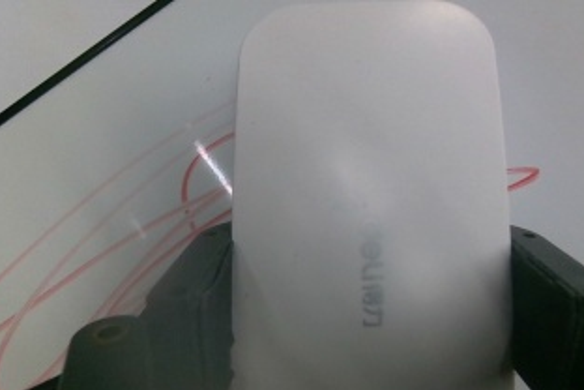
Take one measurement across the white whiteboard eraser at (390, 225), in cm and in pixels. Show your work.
Actual span ≈ 5.8 cm
Edges: (234, 225), (508, 225)
Span in the image = 508 - 234 = 274 px
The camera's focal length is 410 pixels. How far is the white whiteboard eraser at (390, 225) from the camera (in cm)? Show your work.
Distance = focal length × actual span / span in the image = 410 × 5.8 / 274 = 8.7 cm
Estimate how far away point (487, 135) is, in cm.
8.9
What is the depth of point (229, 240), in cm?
8.7
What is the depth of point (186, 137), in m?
0.120
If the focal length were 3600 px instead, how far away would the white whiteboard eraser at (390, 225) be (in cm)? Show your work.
Distance = focal length × actual span / span in the image = 3600 × 5.8 / 274 = 76.2 cm
